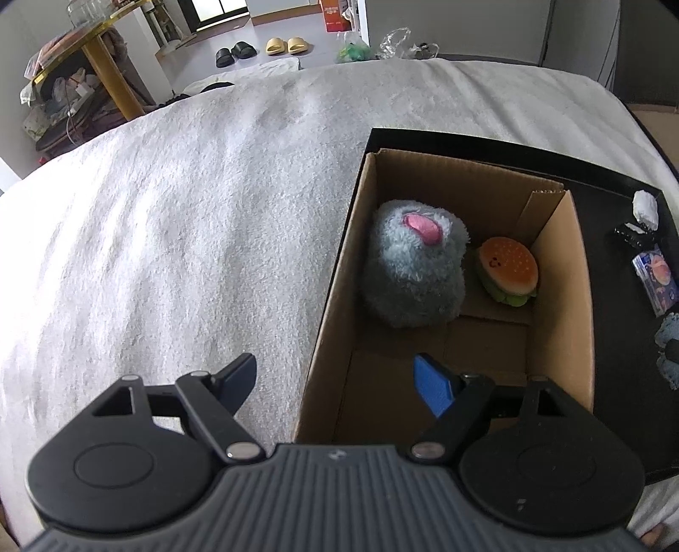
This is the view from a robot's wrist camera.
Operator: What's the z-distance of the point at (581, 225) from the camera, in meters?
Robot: 0.252m.
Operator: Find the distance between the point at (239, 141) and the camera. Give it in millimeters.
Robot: 392mm.
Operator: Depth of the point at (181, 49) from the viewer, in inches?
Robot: 72.8in.
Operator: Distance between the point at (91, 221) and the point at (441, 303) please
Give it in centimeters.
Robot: 50.7cm.
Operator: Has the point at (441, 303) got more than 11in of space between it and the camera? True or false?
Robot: False.
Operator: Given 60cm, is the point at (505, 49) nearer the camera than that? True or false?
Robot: False.
